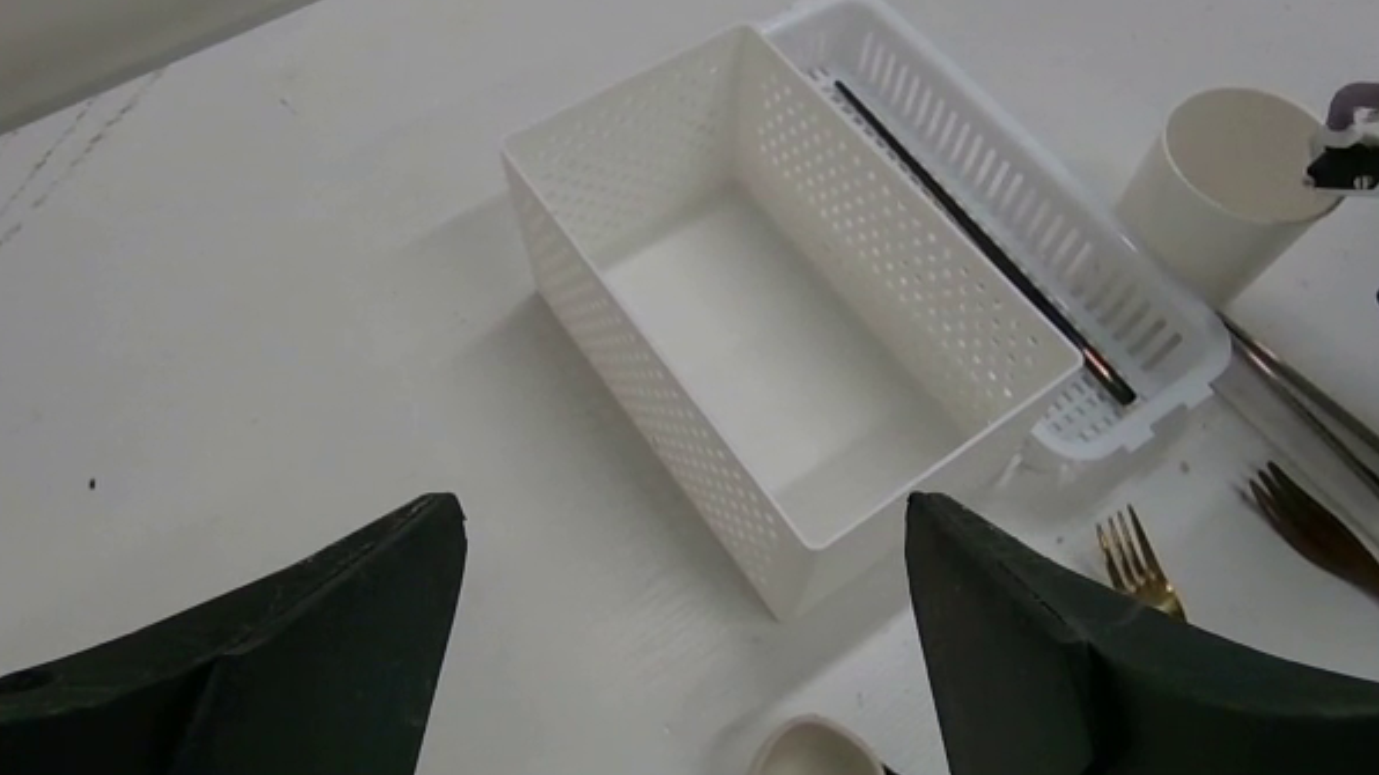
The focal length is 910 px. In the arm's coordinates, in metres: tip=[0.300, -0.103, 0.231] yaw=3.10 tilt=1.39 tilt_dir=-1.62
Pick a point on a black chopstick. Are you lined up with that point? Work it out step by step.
Black chopstick: at (1100, 366)
Where the gripper would land if lowered straight down: (695, 737)
Gap right in the picture ≈ 0.186 m
Gap up in the picture ≈ 0.159 m
Picture right, in the arm's axes = (cos(yaw), sin(yaw)) = (cos(3.10), sin(3.10)) = (-0.999, 0.042)
Picture up, in the arm's axes = (-sin(yaw), cos(yaw)) = (-0.042, -0.999)
Move = gap right × picture right + gap up × picture up = 0.186 × (-0.999, 0.042) + 0.159 × (-0.042, -0.999) = (-0.192, -0.151) m
Goal = tip + move = (0.300, -0.103) + (-0.192, -0.151) = (0.108, -0.254) m
Length of the move = √((-0.192)² + (-0.151)²) = 0.244 m
Lined up (within 0.02 m)? 0.244 ≥ 0.02, so no
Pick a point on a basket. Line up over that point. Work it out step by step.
Basket: at (1146, 322)
Where the gripper would land if lowered straight down: (695, 737)
Gap right in the picture ≈ 0.200 m
Gap up in the picture ≈ 0.168 m
Picture right, in the arm's axes = (cos(yaw), sin(yaw)) = (cos(3.10), sin(3.10)) = (-0.999, 0.042)
Picture up, in the arm's axes = (-sin(yaw), cos(yaw)) = (-0.042, -0.999)
Move = gap right × picture right + gap up × picture up = 0.200 × (-0.999, 0.042) + 0.168 × (-0.042, -0.999) = (-0.207, -0.159) m
Goal = tip + move = (0.300, -0.103) + (-0.207, -0.159) = (0.093, -0.262) m
Length of the move = √((-0.207)² + (-0.159)²) = 0.261 m
Lined up already (within 0.02 m)? 0.261 ≥ 0.02, so no
